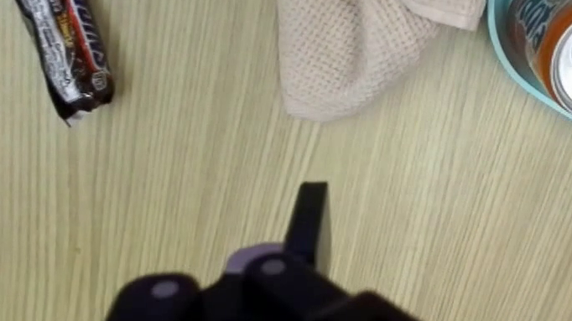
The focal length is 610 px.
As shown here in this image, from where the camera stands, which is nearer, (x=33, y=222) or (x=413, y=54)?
(x=413, y=54)

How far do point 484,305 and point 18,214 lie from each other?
32.4 centimetres

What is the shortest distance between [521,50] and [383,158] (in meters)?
0.122

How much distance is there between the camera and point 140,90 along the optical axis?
1.297 ft

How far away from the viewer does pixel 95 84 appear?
37.2 centimetres

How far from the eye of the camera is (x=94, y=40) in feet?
1.224

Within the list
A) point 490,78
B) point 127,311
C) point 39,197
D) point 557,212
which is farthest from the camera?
point 39,197

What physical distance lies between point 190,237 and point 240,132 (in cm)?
8.6

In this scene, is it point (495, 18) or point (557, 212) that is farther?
point (557, 212)

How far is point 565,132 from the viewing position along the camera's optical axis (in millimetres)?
372

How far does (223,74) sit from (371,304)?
30.6cm

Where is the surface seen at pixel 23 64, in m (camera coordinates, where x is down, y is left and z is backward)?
(-0.059, 0.156, -0.397)

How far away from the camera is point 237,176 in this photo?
411 mm

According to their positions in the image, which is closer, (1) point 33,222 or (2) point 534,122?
(2) point 534,122

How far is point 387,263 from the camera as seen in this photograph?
1.391 ft

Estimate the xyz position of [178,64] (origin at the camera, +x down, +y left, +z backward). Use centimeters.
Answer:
(-5.9, 6.4, -38.6)

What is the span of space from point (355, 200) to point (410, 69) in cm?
11.0

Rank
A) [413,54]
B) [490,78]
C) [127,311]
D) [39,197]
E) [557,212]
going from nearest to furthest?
1. [127,311]
2. [413,54]
3. [490,78]
4. [557,212]
5. [39,197]

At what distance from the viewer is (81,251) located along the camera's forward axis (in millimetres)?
446

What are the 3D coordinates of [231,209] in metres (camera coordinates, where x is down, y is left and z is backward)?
(0.032, 0.035, -0.421)

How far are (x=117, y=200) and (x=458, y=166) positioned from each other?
0.226 metres

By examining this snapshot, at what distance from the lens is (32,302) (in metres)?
0.467

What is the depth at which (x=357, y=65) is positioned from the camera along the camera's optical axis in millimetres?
334
